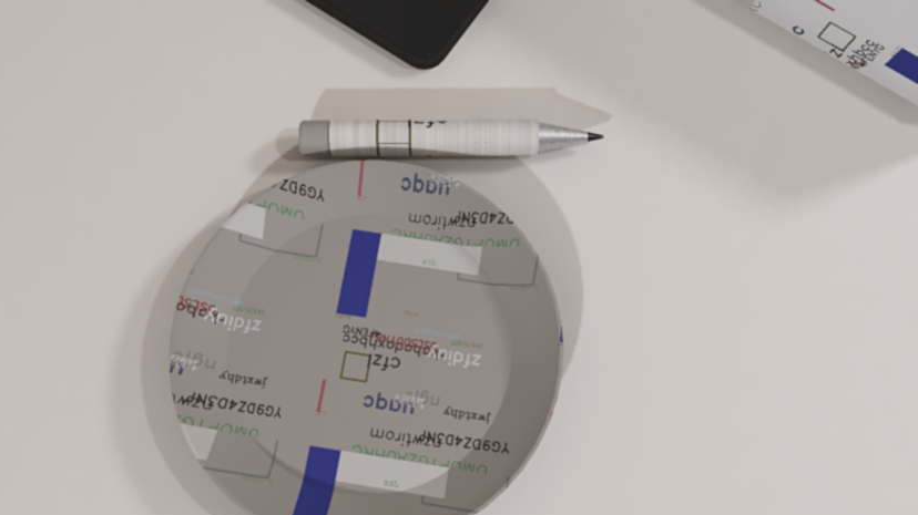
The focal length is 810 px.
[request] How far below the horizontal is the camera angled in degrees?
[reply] 74°
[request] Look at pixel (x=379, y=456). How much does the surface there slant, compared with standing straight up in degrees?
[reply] 90°
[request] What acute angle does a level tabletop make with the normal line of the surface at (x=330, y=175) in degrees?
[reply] 50°
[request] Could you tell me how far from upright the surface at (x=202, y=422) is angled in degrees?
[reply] 53°
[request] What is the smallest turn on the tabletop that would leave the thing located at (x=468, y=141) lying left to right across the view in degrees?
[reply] 1°
